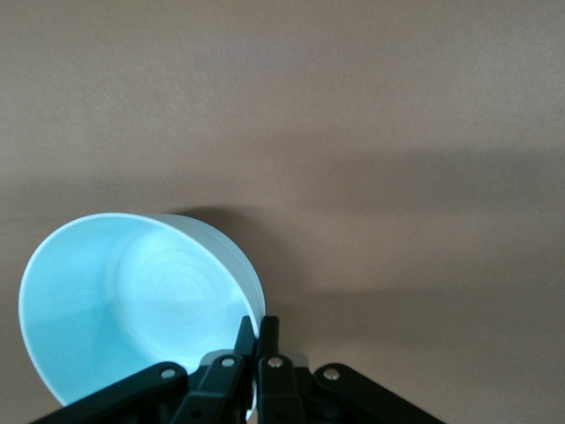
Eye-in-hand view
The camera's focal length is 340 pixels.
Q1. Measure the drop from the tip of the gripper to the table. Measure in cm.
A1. 2.7 cm

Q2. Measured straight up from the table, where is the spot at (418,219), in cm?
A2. 0.0 cm

